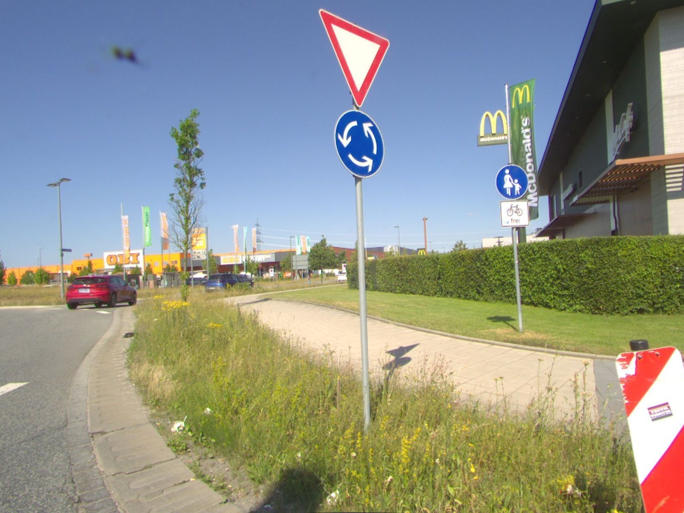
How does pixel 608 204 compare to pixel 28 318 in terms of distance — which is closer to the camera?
pixel 28 318

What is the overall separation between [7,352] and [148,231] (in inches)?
1753

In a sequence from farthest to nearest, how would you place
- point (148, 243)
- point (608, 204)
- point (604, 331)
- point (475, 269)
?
point (148, 243) > point (608, 204) > point (475, 269) > point (604, 331)

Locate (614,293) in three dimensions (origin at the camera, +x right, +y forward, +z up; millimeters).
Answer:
(5989, 9050, -767)

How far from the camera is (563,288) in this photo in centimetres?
1005

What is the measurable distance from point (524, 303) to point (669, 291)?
3.43 m

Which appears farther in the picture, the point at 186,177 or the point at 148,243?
the point at 148,243

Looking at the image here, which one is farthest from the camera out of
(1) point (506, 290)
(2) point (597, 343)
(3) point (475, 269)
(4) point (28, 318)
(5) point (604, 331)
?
(4) point (28, 318)

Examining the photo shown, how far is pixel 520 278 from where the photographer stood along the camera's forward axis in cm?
1140

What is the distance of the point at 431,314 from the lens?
1058 cm

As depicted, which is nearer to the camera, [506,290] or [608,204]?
[506,290]

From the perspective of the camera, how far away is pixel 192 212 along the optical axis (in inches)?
541

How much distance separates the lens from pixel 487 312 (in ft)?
35.3

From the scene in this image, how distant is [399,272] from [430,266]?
2.61 m

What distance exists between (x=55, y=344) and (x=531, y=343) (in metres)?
8.92

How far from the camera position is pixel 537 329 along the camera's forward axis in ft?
25.7

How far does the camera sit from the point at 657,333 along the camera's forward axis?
7.00m

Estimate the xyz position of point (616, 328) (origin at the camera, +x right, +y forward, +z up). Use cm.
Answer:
(516, 776, -129)

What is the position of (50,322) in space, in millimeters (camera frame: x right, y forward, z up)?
(-8690, 12699, -1894)

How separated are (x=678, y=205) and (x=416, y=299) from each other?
8.78m

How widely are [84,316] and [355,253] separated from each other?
143ft

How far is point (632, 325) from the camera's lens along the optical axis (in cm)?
803

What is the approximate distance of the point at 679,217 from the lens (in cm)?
1310
